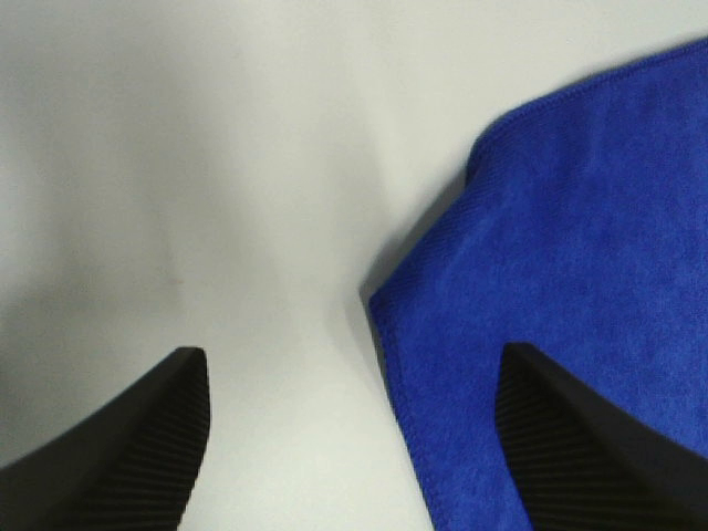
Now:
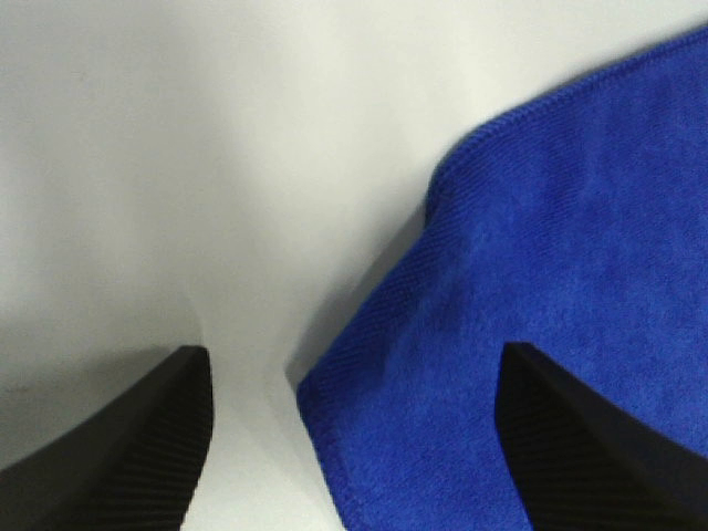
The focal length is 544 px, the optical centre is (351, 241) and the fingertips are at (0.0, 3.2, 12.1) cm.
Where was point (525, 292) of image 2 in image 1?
[539, 245]
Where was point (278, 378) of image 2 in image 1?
[352, 296]
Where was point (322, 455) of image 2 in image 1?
[386, 352]
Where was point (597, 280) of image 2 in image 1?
[596, 241]
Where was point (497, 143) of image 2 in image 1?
[523, 124]
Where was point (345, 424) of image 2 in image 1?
[404, 329]
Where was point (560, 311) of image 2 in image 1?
[566, 263]
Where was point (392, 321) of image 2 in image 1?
[443, 251]
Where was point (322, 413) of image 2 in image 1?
[389, 317]
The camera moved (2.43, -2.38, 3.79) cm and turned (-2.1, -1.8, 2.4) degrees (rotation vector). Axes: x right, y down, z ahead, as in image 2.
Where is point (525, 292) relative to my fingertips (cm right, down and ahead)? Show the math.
Same point in image 1: (539, 245)
Lens distortion: small
With the camera's turn undone = (539, 245) rotated by (2.1, 1.8, -2.4) degrees = (558, 217)
Shift in y = 217 - 292 = -75 px
Pixels from centre = 217 - 241 = -24 px
Depth = (focal length × move down - pixels from centre × move ahead) / shift = (544 × (-2.38) - (-24) × 3.79) / (-75) = (-1294.72 - (-90.96)) / (-75) = -1203.76 / (-75) = 16.1 cm
Right of the camera = (x - centre x) × depth / focal length = (525 - 351) × 16.1 / 544 = 5.1 cm
Down from the camera = (y - centre y) × depth / focal length = (292 - 241) × 16.1 / 544 = 1.5 cm
Offset = (right, down, depth) - fingertips = (5.1, 1.5, 16.1) - (0.0, 3.2, 12.1) = (5.1, -1.7, 4.0) cm
Would closing now pinch that exact spot? no
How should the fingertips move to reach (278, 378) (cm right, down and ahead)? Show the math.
Same point in image 1: (352, 296)
Lens distortion: small
With the camera's turn undone = (352, 296) rotated by (2.1, 1.8, -2.4) degrees = (371, 276)
Shift in y = 276 - 378 = -102 px
Pixels from centre = 276 - 241 = 35 px
Depth = (focal length × move down - pixels from centre × move ahead) / shift = (544 × (-2.38) - 35 × 3.79) / (-102) = (-1294.72 - 132.65) / (-102) = -1427.37 / (-102) = 14.0 cm
Right of the camera = (x - centre x) × depth / focal length = (278 - 351) × 14.0 / 544 = -1.9 cm
Down from the camera = (y - centre y) × depth / focal length = (378 - 241) × 14.0 / 544 = 3.5 cm
Offset = (right, down, depth) - fingertips = (-1.9, 3.5, 14.0) - (0.0, 3.2, 12.1) = (-1.9, 0.3, 1.9) cm
Would closing now pinch that exact spot? no
